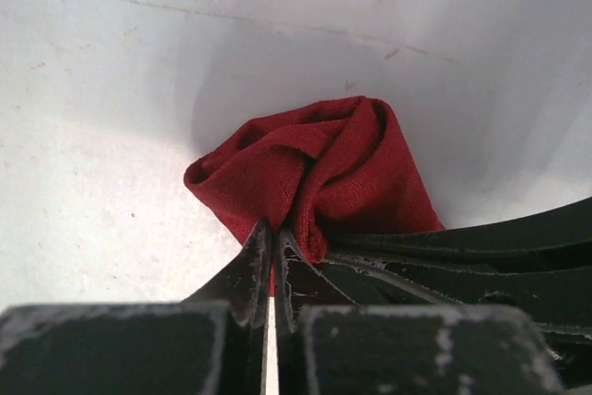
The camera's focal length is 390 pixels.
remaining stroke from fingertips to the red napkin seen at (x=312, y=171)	1.2 cm.
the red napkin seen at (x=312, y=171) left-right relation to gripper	Right.
